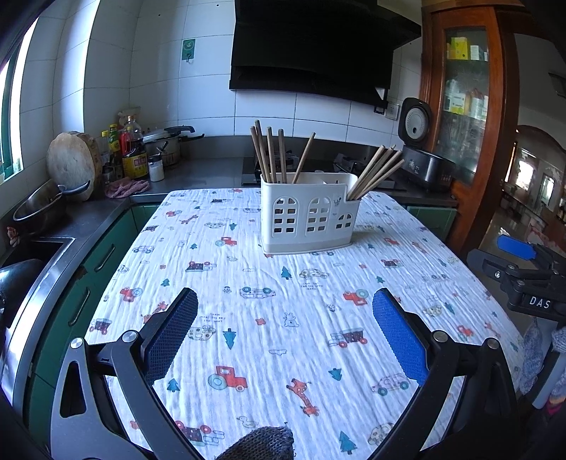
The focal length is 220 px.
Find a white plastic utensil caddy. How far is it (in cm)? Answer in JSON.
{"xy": [305, 216], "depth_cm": 39.4}
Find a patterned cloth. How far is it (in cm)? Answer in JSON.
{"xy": [286, 344], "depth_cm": 26.0}
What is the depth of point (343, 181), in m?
0.445
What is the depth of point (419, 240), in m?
0.506
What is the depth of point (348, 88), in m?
1.006
